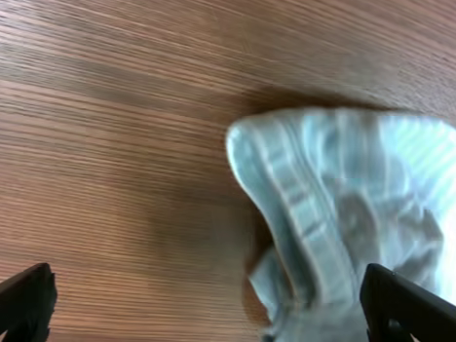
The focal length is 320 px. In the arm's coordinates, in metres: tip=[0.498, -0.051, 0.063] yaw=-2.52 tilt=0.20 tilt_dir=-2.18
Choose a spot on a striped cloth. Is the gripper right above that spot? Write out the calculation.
Striped cloth: at (373, 187)
Spot straight below the gripper: (182, 180)
Offset right in the image ~ 0.106 m
Offset up in the image ~ -0.010 m
Image right, in the arm's axes = (cos(yaw), sin(yaw)) = (cos(-2.52), sin(-2.52)) = (-0.813, -0.582)
Image up, in the arm's axes = (-sin(yaw), cos(yaw)) = (0.582, -0.813)
Move = offset right * image right + offset up * image up = 0.106 * (-0.813, -0.582) + (-0.010) * (0.582, -0.813) = (-0.092, -0.054) m
Goal = tip + move = (0.498, -0.051) + (-0.092, -0.054) = (0.406, -0.105) m
Distance to move = sqrt((-0.092)**2 + (-0.054)**2) = 0.107 m
Lined up (within 0.02 m)? 0.107 >= 0.02, so no
